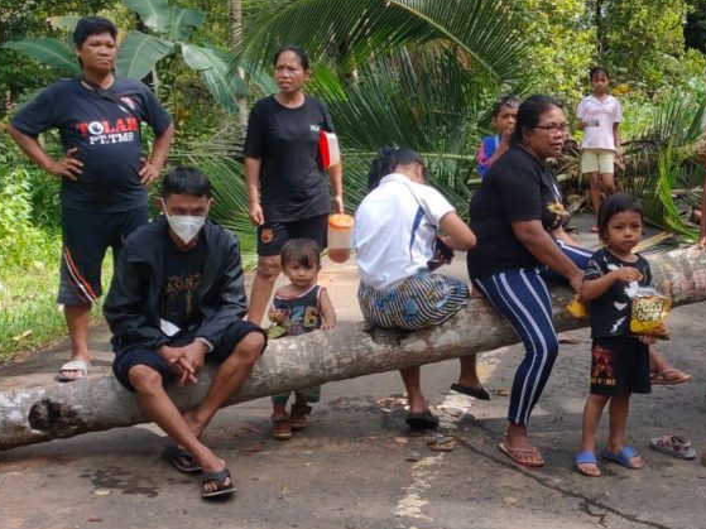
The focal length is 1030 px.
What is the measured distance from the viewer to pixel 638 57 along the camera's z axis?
1885cm

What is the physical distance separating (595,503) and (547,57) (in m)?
9.15

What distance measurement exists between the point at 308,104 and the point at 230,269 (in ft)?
4.58

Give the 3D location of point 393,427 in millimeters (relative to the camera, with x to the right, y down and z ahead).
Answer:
(201, 790, 4991)

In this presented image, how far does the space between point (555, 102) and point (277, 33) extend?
13.4 ft

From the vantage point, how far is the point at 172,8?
1217 centimetres

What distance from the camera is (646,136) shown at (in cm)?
872

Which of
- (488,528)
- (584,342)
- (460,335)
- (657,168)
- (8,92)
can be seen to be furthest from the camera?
(8,92)

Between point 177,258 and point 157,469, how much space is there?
2.98ft

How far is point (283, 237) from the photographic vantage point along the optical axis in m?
5.45

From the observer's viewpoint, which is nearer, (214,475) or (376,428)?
(214,475)

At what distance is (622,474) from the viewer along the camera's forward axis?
433 centimetres

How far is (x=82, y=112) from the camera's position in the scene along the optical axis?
17.0ft

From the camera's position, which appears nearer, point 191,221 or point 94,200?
point 191,221

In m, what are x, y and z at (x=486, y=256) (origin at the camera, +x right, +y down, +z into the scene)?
(0.60, -0.03, 4.55)

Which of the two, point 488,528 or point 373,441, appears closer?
point 488,528

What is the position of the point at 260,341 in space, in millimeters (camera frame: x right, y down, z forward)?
(-377, 321, 4334)

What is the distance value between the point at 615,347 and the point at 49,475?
7.99 ft

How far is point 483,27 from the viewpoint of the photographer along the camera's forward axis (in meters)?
7.76

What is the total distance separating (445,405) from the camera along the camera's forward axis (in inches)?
209

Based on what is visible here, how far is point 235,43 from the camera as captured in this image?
8.92 meters

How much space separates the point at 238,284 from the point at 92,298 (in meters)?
1.21

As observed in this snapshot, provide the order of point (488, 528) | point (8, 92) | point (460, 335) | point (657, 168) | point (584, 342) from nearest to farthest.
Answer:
point (488, 528), point (460, 335), point (584, 342), point (657, 168), point (8, 92)
